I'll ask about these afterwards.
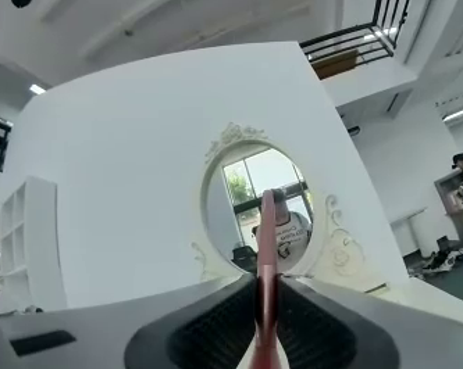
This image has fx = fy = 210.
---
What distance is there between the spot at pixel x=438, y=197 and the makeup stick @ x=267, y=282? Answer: approx. 4.23 m
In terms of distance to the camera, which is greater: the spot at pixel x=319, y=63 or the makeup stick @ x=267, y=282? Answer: the spot at pixel x=319, y=63
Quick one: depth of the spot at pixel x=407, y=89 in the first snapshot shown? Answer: approx. 2.24 m
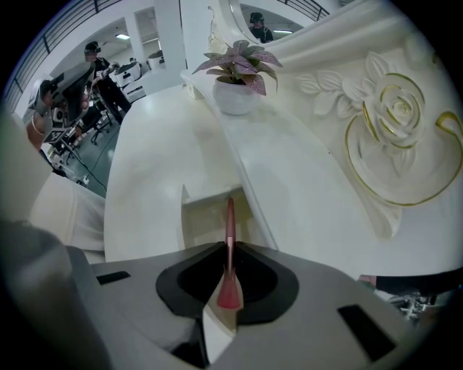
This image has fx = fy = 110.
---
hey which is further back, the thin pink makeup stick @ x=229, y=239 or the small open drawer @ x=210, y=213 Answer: the small open drawer
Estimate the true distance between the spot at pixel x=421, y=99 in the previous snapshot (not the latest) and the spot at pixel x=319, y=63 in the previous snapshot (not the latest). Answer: approx. 2.32 m
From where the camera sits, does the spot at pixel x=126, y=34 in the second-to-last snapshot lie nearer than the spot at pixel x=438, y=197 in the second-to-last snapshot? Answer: no
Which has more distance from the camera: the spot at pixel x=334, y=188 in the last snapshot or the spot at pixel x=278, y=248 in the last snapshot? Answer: the spot at pixel x=334, y=188 in the last snapshot
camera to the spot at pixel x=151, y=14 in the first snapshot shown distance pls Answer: approx. 3.58 m
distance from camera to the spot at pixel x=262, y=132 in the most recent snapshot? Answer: approx. 0.13 m
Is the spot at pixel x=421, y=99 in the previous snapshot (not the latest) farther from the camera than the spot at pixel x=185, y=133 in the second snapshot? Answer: yes
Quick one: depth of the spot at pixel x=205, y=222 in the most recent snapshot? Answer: approx. 0.15 m
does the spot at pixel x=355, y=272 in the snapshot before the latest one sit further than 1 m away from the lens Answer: no
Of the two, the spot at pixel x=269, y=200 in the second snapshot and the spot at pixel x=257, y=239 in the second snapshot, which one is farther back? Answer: the spot at pixel x=257, y=239 in the second snapshot
